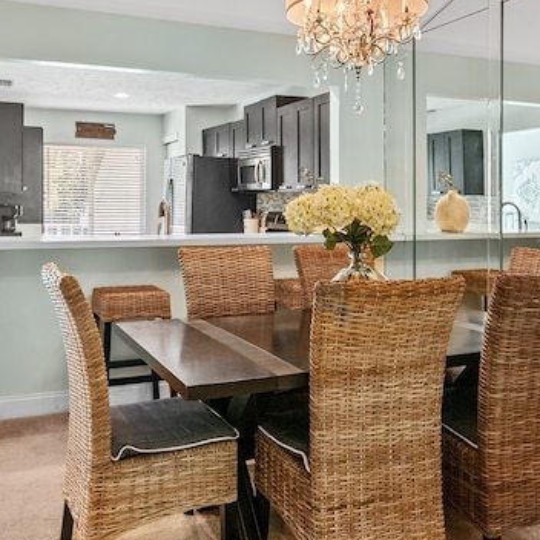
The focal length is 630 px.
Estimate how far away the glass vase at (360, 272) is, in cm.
239.1
